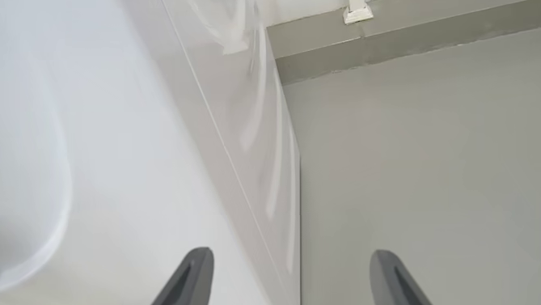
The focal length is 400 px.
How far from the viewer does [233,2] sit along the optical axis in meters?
0.43

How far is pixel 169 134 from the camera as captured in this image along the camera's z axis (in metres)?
0.25

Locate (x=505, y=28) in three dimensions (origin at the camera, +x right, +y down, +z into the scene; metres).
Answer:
(0.490, -0.258, 0.846)

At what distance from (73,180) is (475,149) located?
0.56m

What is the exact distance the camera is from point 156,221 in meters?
0.29

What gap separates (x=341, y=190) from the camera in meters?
0.63

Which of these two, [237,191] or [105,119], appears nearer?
[105,119]

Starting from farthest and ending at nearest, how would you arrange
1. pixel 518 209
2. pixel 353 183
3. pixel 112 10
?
1. pixel 353 183
2. pixel 518 209
3. pixel 112 10

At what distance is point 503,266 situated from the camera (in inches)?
17.43

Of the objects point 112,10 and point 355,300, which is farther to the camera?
point 355,300

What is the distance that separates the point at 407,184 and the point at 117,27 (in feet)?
1.61

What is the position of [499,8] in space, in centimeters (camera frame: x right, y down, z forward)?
(46.8, -29.4, 83.1)

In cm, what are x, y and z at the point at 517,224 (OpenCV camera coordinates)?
(30.9, 9.0, 48.2)

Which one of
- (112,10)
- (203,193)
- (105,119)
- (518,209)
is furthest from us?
(518,209)

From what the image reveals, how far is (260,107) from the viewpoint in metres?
0.47

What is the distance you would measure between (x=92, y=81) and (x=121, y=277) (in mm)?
186

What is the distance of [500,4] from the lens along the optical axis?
834 millimetres

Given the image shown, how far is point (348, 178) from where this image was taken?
0.65 m

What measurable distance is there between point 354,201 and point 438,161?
0.15m

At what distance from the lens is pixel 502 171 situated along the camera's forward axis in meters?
0.56

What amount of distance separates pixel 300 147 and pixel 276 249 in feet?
1.21

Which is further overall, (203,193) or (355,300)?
(355,300)

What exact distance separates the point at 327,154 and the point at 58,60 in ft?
1.77
